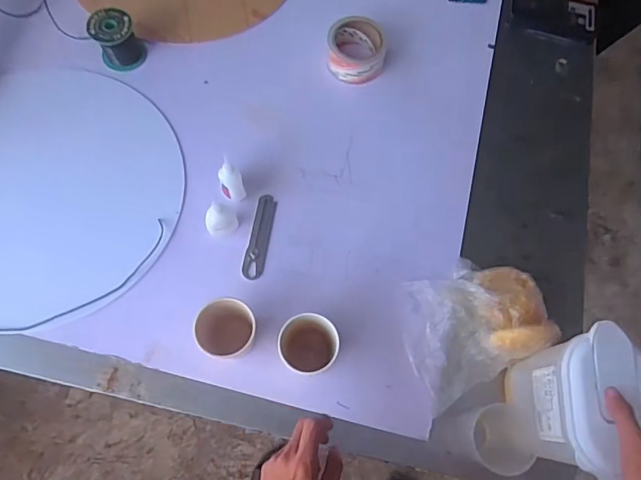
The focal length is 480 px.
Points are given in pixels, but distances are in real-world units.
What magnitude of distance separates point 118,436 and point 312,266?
95.5cm

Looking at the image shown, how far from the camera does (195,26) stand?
0.83m

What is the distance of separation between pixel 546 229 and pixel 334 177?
350mm

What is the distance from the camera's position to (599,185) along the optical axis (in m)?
1.66

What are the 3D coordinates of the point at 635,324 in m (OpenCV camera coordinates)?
(0.989, 0.266, 1.466)

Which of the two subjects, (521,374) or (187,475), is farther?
(187,475)

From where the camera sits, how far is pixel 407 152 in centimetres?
76.9

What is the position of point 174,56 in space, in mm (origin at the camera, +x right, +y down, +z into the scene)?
(-244, -307, 812)

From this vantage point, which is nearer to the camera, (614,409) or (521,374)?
(614,409)

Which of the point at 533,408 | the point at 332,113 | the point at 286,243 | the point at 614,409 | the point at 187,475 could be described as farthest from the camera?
the point at 187,475

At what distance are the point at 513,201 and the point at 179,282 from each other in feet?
1.81

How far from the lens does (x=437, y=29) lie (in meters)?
0.87

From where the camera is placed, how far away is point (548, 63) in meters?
0.87

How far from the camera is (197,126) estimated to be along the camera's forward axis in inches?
30.43

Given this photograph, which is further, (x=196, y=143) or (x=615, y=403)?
(x=196, y=143)

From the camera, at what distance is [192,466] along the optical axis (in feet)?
4.24

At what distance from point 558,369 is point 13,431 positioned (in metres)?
1.44

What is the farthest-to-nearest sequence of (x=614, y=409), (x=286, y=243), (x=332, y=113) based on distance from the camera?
1. (x=332, y=113)
2. (x=286, y=243)
3. (x=614, y=409)

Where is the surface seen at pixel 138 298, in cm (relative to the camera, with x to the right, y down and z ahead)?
(-25.7, 8.3, 68.0)

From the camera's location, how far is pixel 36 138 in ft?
2.52

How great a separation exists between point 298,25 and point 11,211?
56.6 cm

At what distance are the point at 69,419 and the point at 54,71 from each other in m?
0.97

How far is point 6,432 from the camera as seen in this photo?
133.3 centimetres
